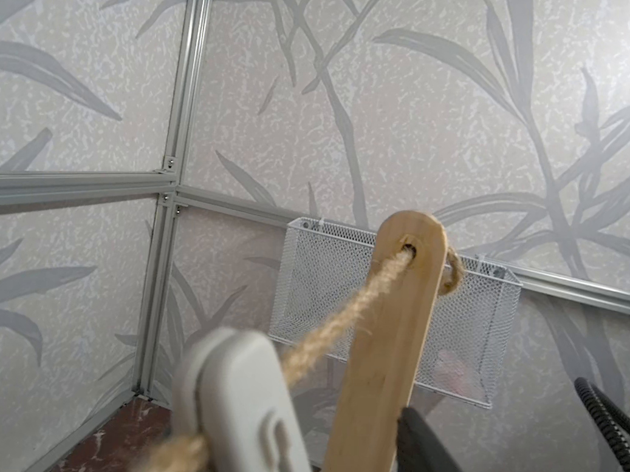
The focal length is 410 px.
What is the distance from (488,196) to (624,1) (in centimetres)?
33.3

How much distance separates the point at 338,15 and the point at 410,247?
641 mm

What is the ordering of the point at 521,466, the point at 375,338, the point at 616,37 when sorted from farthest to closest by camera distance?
the point at 521,466, the point at 616,37, the point at 375,338

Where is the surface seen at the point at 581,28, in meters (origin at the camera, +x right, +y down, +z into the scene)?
(0.412, -0.304, 0.627)

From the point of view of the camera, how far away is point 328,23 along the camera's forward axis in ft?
2.276

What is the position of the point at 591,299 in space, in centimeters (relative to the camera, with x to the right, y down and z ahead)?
(42.2, 8.7, 65.8)

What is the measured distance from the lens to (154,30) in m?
0.637

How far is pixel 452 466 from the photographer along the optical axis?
3.15 inches

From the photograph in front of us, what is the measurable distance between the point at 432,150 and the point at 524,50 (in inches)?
7.96

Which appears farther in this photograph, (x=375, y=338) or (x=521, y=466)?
(x=521, y=466)

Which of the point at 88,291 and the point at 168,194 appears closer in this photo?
the point at 88,291

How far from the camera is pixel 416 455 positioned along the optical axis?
8.3 centimetres

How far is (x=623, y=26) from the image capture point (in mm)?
616

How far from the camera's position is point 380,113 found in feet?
2.297

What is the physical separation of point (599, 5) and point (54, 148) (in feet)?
2.671

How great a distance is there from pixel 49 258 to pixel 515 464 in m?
0.796

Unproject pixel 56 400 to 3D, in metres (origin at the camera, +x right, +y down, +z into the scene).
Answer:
(-0.397, 0.234, 0.629)

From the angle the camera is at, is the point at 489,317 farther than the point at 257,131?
No

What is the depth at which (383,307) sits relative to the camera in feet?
0.558

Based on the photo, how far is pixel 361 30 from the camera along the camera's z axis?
0.686 meters

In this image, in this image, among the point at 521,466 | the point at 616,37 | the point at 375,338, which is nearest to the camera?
the point at 375,338

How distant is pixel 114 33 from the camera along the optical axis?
55.6 centimetres

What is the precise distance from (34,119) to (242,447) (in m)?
0.544
